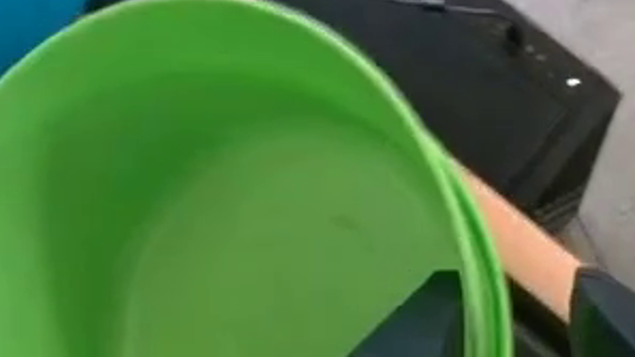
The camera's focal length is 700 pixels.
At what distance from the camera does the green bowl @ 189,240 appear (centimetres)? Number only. 16.8
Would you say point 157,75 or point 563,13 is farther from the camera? point 563,13
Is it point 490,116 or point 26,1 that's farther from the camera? point 490,116
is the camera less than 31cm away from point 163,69 Yes.
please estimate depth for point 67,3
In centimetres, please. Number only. 19.9
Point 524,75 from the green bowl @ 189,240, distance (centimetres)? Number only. 56.8
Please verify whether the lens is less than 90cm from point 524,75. Yes.
